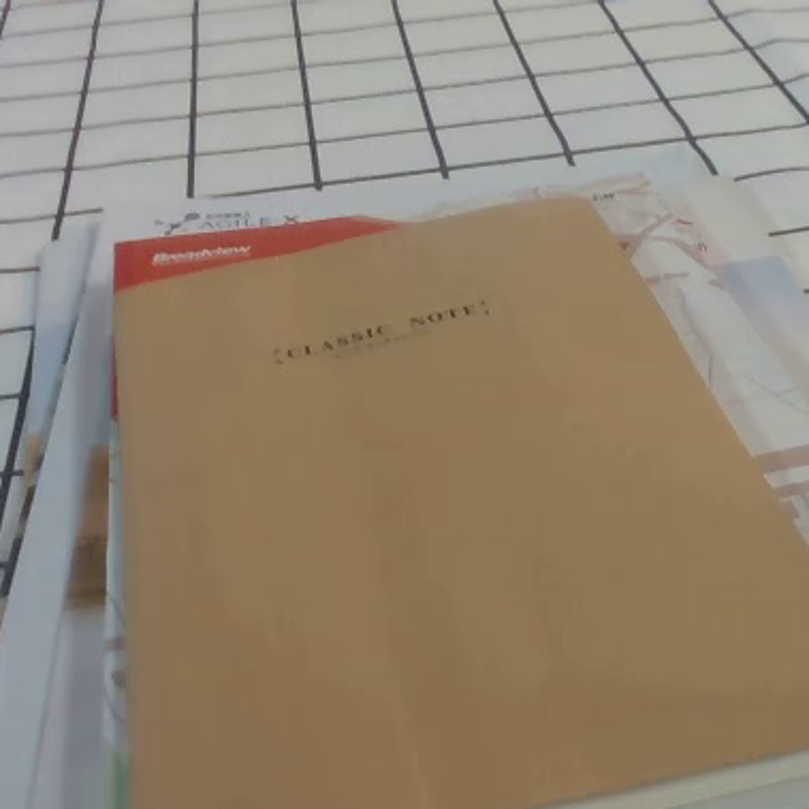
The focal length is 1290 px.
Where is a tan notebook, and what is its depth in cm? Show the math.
Location: (445, 556)
Endpoints: (127, 575), (798, 535)
Size in the image = √((798 - 127)² + (575 - 535)²) = 672 px
Real size ≈ 14.3 cm
Distance = focal length × real size / size in the image = 1290 × 14.3 / 672 = 27.5 cm
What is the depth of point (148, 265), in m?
0.39
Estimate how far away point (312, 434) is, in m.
0.31
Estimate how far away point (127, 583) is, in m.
0.28
